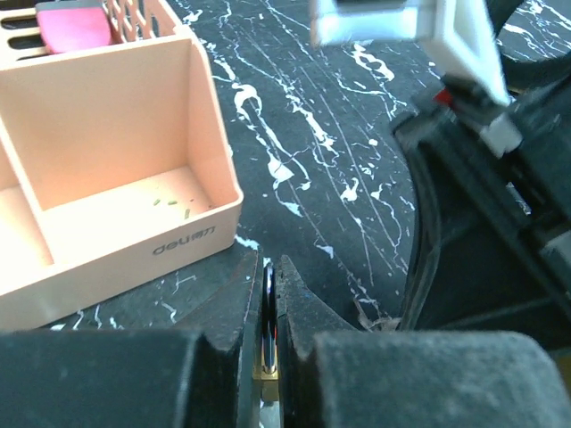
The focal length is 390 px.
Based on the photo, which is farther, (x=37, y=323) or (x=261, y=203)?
(x=261, y=203)

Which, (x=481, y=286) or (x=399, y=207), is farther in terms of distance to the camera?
(x=399, y=207)

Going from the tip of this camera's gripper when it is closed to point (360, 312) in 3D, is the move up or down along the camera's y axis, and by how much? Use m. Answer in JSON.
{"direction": "down", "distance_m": 0.034}

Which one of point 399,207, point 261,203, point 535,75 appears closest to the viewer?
point 535,75

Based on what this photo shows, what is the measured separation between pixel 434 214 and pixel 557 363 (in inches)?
5.02

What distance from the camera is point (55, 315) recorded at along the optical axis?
17.1 cm

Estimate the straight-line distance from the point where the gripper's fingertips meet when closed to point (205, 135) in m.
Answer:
0.080

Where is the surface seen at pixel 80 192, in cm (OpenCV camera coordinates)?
(-11.0, -1.2, 20.4)

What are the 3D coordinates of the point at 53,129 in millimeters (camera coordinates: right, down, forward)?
(-102, -37, 166)

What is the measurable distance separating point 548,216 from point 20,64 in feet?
0.619

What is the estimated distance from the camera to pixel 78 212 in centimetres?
20.3

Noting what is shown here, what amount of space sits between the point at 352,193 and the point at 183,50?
0.448 ft

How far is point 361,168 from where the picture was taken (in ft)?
0.882

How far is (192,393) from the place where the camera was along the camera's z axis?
0.117 ft

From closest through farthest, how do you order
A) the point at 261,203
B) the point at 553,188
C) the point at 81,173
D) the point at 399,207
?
the point at 553,188, the point at 81,173, the point at 261,203, the point at 399,207

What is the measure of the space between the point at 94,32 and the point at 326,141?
6.83 inches

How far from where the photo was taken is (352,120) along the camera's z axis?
29.4cm

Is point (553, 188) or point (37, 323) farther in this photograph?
point (37, 323)

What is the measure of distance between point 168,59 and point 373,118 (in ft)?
0.586

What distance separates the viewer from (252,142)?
26.2cm

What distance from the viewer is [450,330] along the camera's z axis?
6.10 inches

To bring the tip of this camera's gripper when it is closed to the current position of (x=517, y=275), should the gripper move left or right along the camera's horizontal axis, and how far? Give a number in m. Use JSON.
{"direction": "right", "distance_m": 0.089}

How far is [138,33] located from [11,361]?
24.0 cm

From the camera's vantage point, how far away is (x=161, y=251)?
0.177 meters

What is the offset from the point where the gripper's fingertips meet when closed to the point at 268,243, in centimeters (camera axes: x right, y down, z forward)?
(-0.4, -0.2, 7.2)

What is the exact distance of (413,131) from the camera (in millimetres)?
127

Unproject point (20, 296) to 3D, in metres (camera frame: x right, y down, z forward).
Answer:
(-0.103, 0.032, 0.146)
